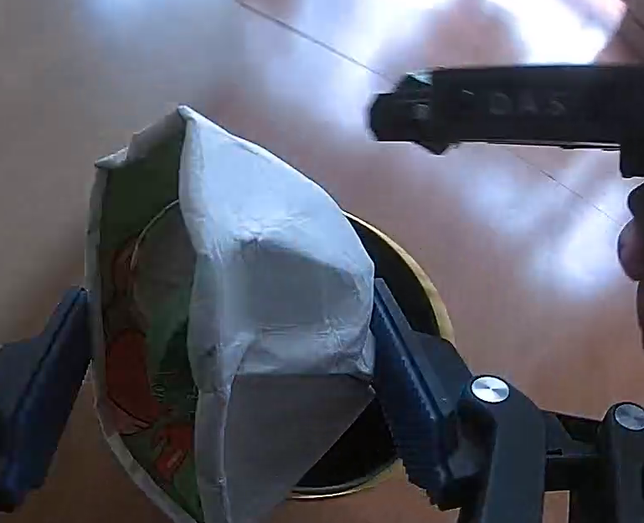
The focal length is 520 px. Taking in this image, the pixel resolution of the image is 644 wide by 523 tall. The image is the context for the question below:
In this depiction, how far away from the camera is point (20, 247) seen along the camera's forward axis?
0.474ft

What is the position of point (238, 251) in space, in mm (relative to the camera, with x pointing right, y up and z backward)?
(-14, 2, -89)

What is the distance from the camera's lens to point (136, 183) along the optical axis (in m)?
0.105

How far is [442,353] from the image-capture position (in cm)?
9.5

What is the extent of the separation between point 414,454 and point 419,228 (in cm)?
80.5

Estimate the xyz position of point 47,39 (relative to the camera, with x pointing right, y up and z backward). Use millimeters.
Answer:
(-122, 98, -192)

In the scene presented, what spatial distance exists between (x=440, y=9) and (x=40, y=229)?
4.958 ft

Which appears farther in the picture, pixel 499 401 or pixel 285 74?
pixel 285 74

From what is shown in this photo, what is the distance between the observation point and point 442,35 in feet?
4.263

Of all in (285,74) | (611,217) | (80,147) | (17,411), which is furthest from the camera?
(611,217)

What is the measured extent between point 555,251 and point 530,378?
0.305 metres

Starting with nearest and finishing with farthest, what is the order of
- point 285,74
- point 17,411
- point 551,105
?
point 17,411 → point 551,105 → point 285,74

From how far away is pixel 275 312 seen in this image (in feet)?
0.308

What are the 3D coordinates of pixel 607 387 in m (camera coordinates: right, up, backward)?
(0.544, -0.257, -0.849)

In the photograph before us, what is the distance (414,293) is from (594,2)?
2617 mm

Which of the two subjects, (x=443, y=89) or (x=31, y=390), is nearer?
(x=31, y=390)

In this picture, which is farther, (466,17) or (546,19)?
(546,19)

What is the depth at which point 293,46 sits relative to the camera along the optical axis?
3.349ft

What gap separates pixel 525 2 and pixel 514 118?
2.021m

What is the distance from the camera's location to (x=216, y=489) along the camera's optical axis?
88 millimetres

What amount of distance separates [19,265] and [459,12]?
1.595 m

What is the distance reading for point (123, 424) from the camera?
113 millimetres

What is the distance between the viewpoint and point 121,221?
0.108 metres
